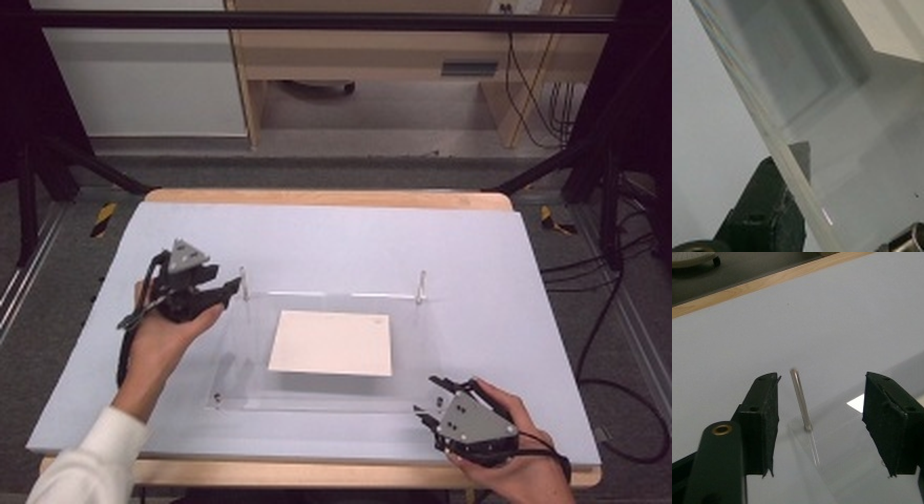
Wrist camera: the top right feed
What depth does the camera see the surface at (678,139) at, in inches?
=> I'd say 6.3in.
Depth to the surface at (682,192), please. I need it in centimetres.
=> Roughly 14.8cm.
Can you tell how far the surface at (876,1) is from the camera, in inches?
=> Maybe 10.3in.
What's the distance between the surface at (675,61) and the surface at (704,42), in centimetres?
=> 1.8cm or so.
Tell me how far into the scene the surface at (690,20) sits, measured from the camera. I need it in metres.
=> 0.194m, roughly.
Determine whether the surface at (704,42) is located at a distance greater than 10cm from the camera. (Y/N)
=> Y
